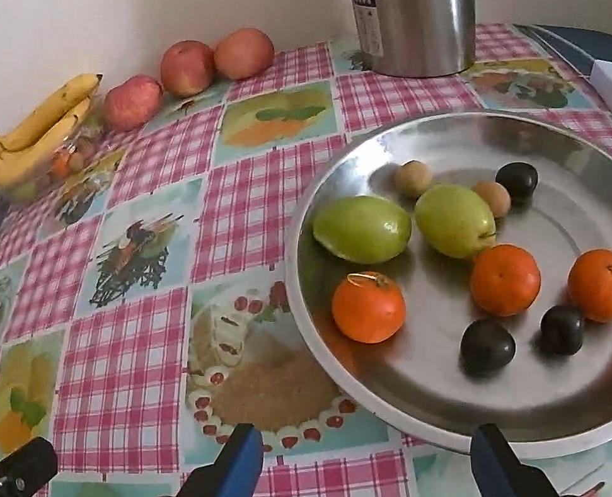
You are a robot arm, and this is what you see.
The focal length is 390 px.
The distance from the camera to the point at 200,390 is 21 cm.
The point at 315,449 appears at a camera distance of 17 cm.
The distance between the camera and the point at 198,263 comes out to 27 cm.
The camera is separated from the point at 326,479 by 16 cm.
